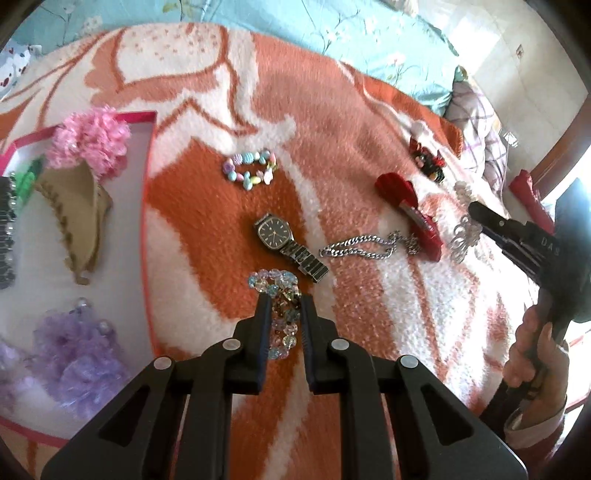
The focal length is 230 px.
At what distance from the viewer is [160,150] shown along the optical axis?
0.198m

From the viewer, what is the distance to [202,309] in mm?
151

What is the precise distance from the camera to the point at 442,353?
166 mm

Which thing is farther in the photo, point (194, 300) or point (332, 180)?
point (332, 180)

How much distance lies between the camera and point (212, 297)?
159 millimetres

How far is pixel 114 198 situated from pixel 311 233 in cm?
18.7

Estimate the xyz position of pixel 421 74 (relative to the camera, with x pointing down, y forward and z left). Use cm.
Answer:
(-51.5, 46.3, -42.5)

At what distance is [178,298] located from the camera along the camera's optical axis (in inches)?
5.77

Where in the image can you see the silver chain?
[360, 249]

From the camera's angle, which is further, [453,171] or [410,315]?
[453,171]

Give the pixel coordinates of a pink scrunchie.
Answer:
(90, 142)

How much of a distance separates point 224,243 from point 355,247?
0.125 m

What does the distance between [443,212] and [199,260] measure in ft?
1.184

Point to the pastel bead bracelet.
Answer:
(249, 170)

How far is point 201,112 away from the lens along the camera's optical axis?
0.804 ft

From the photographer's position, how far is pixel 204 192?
199mm

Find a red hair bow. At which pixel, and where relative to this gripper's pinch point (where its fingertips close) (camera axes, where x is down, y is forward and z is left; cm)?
(402,194), offset (-9.4, 12.4, -14.9)

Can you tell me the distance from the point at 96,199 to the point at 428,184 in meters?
0.438

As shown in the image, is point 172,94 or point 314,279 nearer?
point 314,279

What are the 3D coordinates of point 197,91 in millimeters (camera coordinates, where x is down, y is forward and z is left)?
(-211, 254, 123)

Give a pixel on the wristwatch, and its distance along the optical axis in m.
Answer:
[275, 230], 0.208 m

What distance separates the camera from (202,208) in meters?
0.191

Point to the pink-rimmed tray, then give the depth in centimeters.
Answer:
(129, 212), 15.2 centimeters
